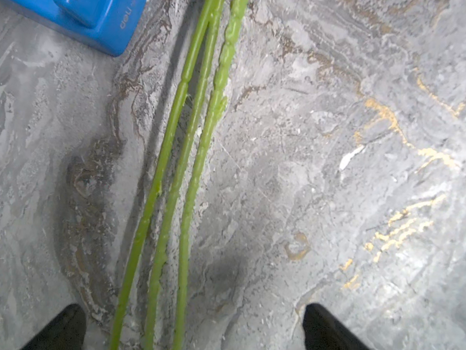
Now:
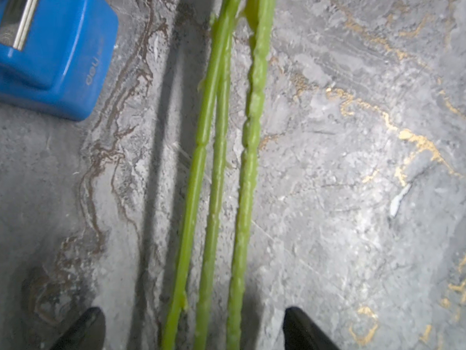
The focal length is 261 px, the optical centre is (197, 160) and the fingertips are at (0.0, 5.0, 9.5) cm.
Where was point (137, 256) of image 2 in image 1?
[142, 162]
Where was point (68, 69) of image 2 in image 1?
[107, 15]
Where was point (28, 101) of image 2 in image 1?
[81, 36]
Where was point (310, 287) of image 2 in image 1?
[261, 210]
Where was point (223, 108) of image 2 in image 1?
[207, 55]
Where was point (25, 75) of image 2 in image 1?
[77, 16]
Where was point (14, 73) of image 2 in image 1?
[71, 14]
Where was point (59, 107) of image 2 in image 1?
[100, 44]
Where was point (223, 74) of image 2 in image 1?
[211, 28]
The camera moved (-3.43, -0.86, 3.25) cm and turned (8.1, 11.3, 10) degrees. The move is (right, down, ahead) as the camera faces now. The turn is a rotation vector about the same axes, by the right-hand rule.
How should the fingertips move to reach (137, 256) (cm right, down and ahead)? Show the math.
In image 1: (142, 162)
Lens distortion: small
Corrected for the turn = (142, 162) rotated by (-8.1, -11.3, -10) degrees = (89, 216)
Parallax in x = 89 - 137 = -48 px
Pixels from centre = 89 - 197 = -108 px
Depth = (focal length * move right - pixels from centre * move ahead) / parallax = (261 * (-3.43) - (-108) * 3.25) / (-48) = (-895.23 - (-351)) / (-48) = -544.23 / (-48) = 11.3 cm
Right of the camera: about -2.6 cm
Down from the camera: about 3.9 cm
Offset = (right, down, depth) - fingertips = (-2.6, 3.9, 11.3) - (0.0, 5.0, 9.5) = (-2.6, -1.1, 1.8) cm
Would the fingertips close on that exact spot? no
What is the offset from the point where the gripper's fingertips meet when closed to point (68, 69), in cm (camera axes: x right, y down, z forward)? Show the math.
In image 1: (107, 15)
Lens distortion: small
Corrected for the turn = (107, 15) rotated by (-8.1, -11.3, -10) degrees = (30, 71)
Parallax in x = 30 - 68 = -38 px
Pixels from centre = 30 - 197 = -167 px
Depth = (focal length * move right - pixels from centre * move ahead) / parallax = (261 * (-3.43) - (-167) * 3.25) / (-38) = (-895.23 - (-542.75)) / (-38) = -352.48 / (-38) = 9.3 cm
Right of the camera: about -4.5 cm
Down from the camera: about -3.0 cm
Offset = (right, down, depth) - fingertips = (-4.5, -3.0, 9.3) - (0.0, 5.0, 9.5) = (-4.5, -8.0, -0.2) cm
Would the fingertips close on that exact spot? no
